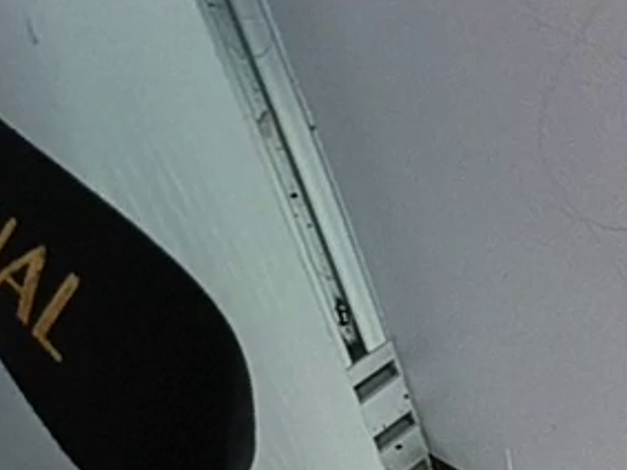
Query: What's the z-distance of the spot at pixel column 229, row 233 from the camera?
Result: 9.9in
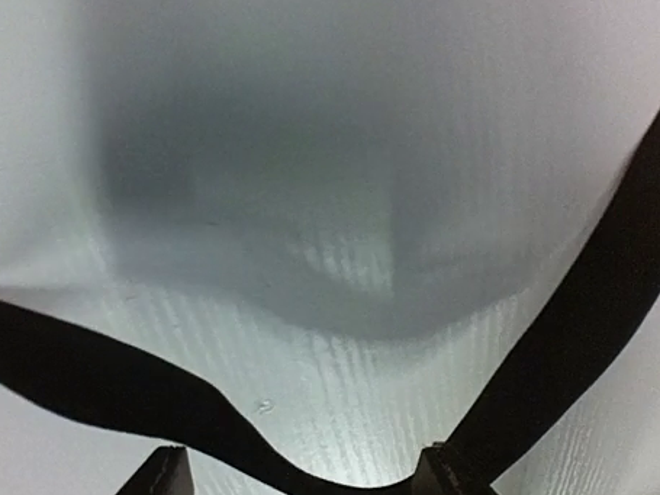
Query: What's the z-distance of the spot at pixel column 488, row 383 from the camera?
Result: 5.8in
